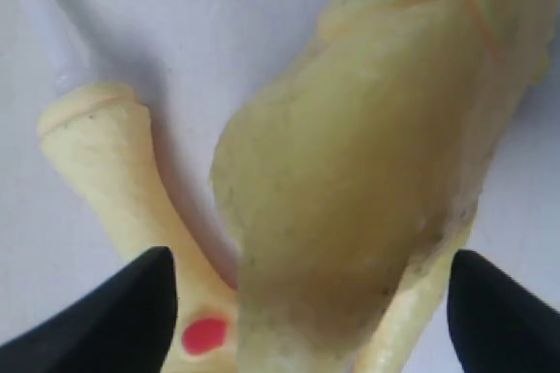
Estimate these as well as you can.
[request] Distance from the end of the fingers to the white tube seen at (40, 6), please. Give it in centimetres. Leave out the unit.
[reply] 17.9
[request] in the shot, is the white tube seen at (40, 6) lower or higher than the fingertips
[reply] higher
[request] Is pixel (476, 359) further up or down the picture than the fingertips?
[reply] down
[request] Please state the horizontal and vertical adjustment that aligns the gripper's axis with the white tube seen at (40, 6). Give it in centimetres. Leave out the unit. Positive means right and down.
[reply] [-11.9, -5.8]
